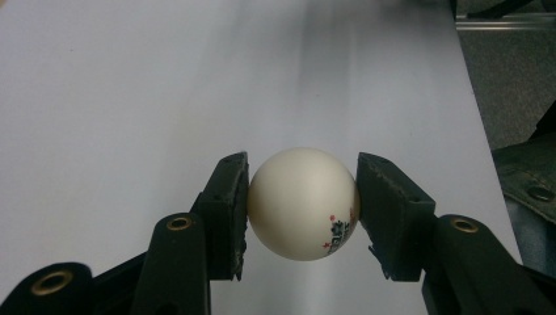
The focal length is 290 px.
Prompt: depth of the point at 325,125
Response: 8.8 inches

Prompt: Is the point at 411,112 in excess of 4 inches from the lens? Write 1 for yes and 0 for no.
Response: 1

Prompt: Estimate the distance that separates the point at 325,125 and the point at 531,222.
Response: 7.6 inches

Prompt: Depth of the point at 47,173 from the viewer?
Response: 9.0 inches

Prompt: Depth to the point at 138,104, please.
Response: 9.9 inches

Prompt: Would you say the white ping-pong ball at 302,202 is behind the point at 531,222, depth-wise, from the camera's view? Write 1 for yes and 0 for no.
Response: 0

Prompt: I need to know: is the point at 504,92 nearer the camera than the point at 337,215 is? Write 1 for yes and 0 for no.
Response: 0

